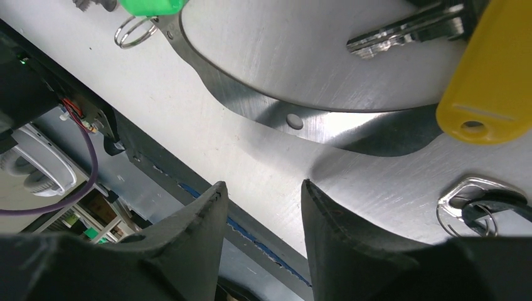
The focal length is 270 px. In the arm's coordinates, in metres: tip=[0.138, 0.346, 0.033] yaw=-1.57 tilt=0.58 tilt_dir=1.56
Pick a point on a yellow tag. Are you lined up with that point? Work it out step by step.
Yellow tag: at (484, 106)
Spot straight below the gripper: (280, 164)
Offset right in the picture ≈ 0.064 m
Offset up in the picture ≈ 0.080 m
Picture right, in the arm's axes = (cos(yaw), sin(yaw)) = (cos(-1.57), sin(-1.57)) = (0.001, -1.000)
Picture up, in the arm's axes = (-sin(yaw), cos(yaw)) = (1.000, 0.001)
Move = offset right × picture right + offset up × picture up = 0.064 × (0.001, -1.000) + 0.080 × (1.000, 0.001) = (0.080, -0.064) m
New position = tip + move = (0.138, 0.346) + (0.080, -0.064) = (0.218, 0.282) m
Distance to move = √(0.080² + (-0.064)²) = 0.102 m
Lined up (within 0.02 m)? 0.102 ≥ 0.02, so no
